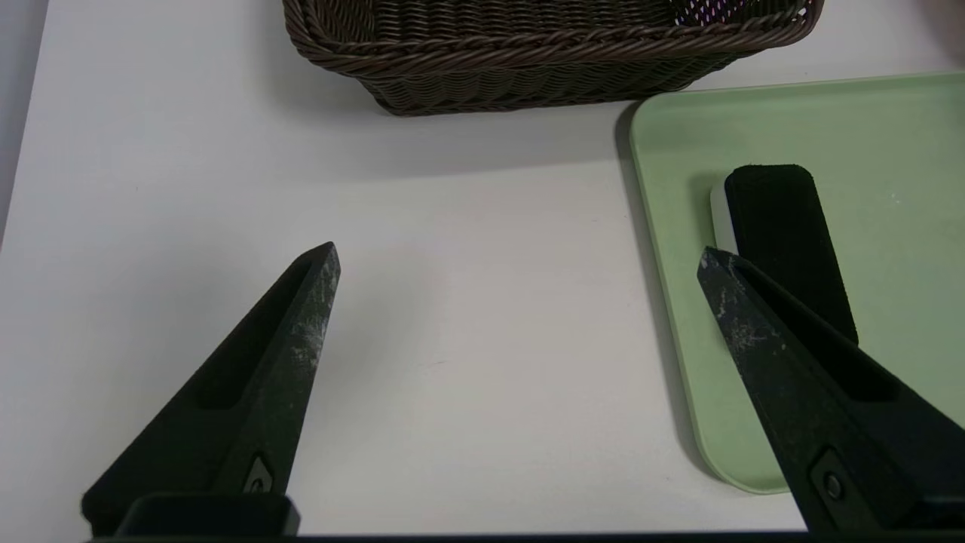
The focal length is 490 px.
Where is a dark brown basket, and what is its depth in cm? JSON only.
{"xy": [443, 55], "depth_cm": 25.3}
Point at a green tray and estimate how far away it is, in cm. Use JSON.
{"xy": [869, 130], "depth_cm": 35.6}
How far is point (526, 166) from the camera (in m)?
0.343
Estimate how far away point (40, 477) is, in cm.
27.6
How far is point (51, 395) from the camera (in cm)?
29.0
